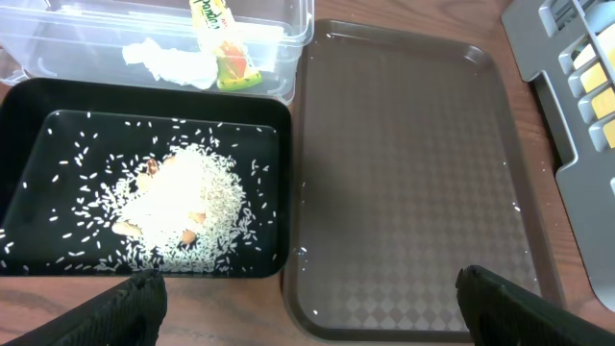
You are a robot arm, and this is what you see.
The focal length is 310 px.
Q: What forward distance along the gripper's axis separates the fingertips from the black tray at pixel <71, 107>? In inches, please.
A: The black tray at pixel <71, 107>: 10.2 inches.
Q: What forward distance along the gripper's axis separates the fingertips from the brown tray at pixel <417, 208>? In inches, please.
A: The brown tray at pixel <417, 208>: 9.3 inches.
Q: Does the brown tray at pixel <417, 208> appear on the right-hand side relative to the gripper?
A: Yep.
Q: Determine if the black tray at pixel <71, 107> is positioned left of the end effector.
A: Yep.
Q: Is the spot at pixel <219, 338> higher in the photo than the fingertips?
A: Nope.
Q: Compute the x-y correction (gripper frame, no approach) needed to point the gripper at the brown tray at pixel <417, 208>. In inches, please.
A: Move the gripper 4.9 inches to the right and 4.8 inches down.
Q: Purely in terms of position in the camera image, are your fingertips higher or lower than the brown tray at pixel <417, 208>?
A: The fingertips are lower in the camera image.
